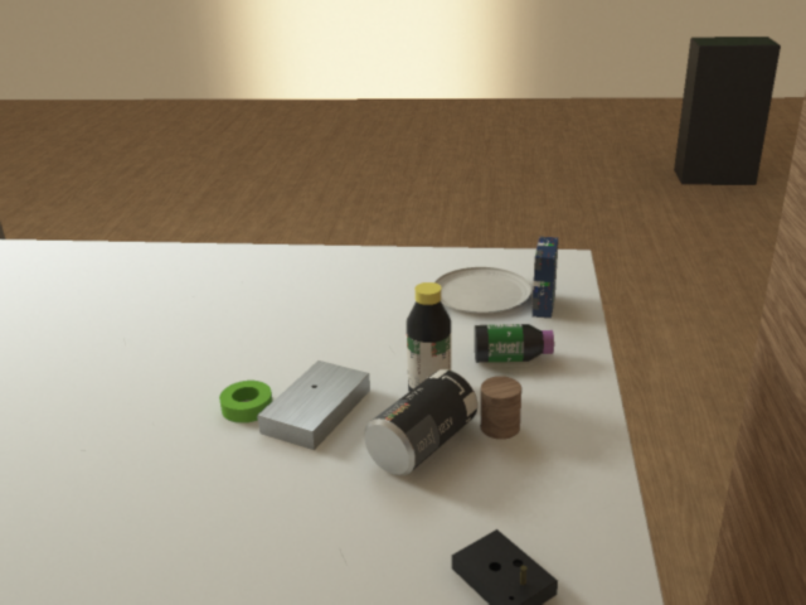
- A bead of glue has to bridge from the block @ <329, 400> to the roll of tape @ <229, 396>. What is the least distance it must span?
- 13mm
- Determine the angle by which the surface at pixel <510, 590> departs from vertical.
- 89°
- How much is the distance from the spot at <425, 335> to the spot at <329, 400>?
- 131mm
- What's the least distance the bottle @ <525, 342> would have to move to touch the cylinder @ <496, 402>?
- 97mm
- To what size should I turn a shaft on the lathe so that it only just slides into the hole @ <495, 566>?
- 11mm
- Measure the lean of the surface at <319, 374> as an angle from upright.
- 90°
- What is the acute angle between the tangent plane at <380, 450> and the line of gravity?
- 0°
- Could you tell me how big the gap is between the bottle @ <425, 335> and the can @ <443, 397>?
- 13mm
